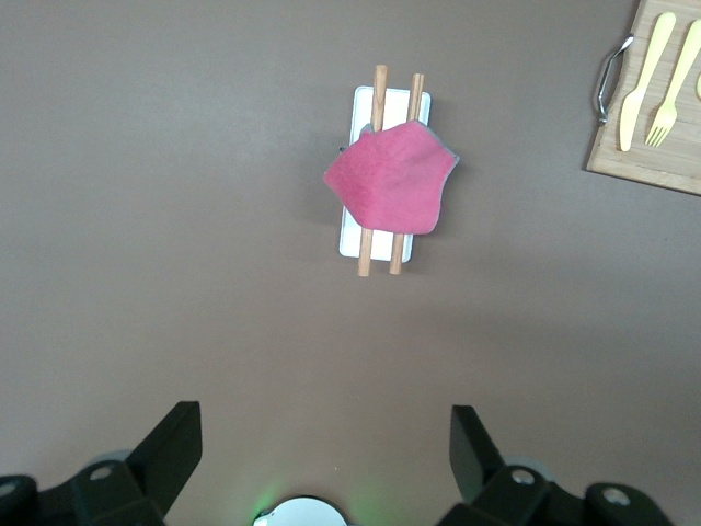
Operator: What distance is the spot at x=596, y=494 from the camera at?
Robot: 9.7 cm
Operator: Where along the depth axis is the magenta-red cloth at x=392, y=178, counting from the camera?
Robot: 48.6 cm
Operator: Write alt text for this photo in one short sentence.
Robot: A pink cloth lies across two wooden sticks on a white rectangular object, with a board of cutlery in the corner and dark gripper parts below.
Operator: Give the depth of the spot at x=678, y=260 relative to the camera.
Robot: 62.0 cm
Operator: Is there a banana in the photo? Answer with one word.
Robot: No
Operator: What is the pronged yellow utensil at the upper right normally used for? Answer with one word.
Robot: Eating
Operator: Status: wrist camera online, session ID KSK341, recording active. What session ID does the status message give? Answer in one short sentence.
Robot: The session ID is KSK341.
